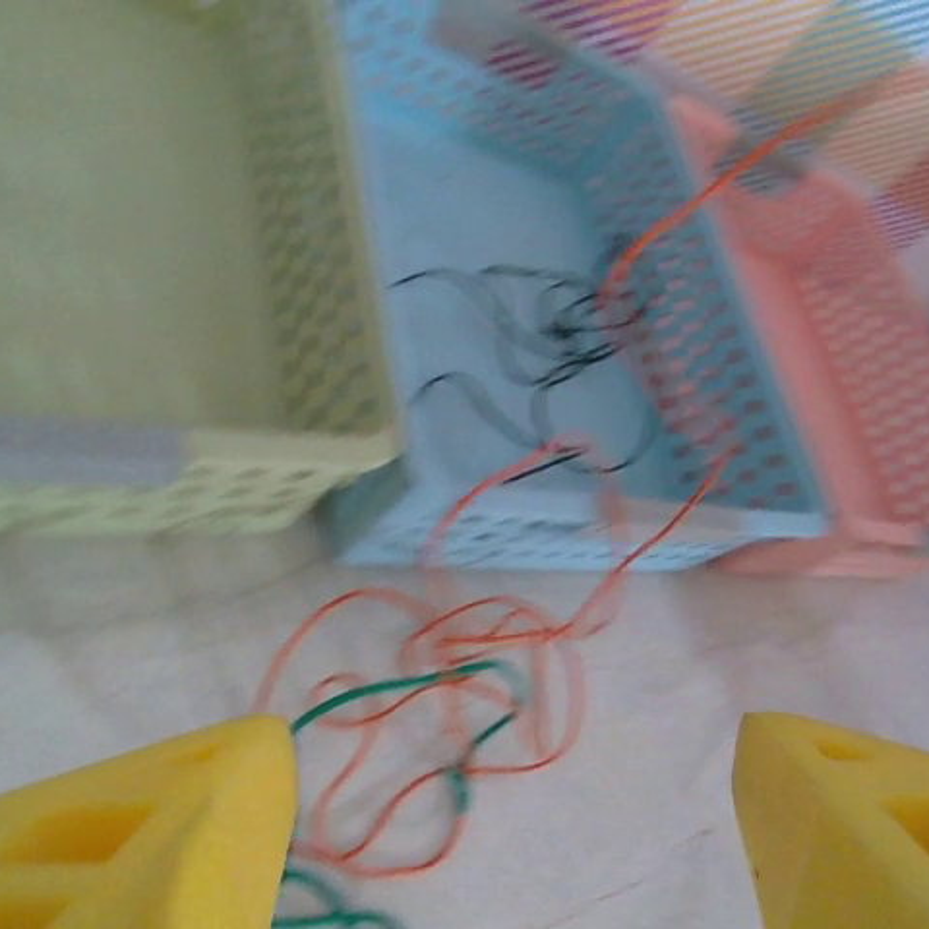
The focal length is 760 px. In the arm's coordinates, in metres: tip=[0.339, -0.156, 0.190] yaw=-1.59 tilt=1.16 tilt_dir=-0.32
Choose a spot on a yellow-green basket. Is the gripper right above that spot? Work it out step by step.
Yellow-green basket: pixel (113, 213)
Spot straight below the gripper: (168, 892)
Offset right in the image ~ -0.079 m
Offset up in the image ~ 0.230 m
Image right, in the arm's axes = (cos(yaw), sin(yaw)) = (cos(-1.59), sin(-1.59)) = (-0.019, -1.000)
Image up, in the arm's axes = (-sin(yaw), cos(yaw)) = (1.000, -0.019)
Move = offset right * image right + offset up * image up = -0.079 * (-0.019, -1.000) + 0.230 * (1.000, -0.019) = (0.232, 0.075) m
New position = tip + move = (0.339, -0.156) + (0.232, 0.075) = (0.571, -0.081) m
Distance to move = sqrt(0.232**2 + 0.075**2) = 0.244 m
Lined up (within 0.02 m)? 0.244 >= 0.02, so no
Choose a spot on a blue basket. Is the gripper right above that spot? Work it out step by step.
Blue basket: pixel (463, 194)
Spot straight below the gripper: (168, 892)
Offset right in the image ~ 0.073 m
Offset up in the image ~ 0.349 m
Image right, in the arm's axes = (cos(yaw), sin(yaw)) = (cos(-1.59), sin(-1.59)) = (-0.019, -1.000)
Image up, in the arm's axes = (-sin(yaw), cos(yaw)) = (1.000, -0.019)
Move = offset right * image right + offset up * image up = 0.073 * (-0.019, -1.000) + 0.349 * (1.000, -0.019) = (0.348, -0.080) m
New position = tip + move = (0.339, -0.156) + (0.348, -0.080) = (0.687, -0.236) m
Distance to move = sqrt(0.348**2 + (-0.080)**2) = 0.357 m
Lined up (within 0.02 m)? 0.357 >= 0.02, so no
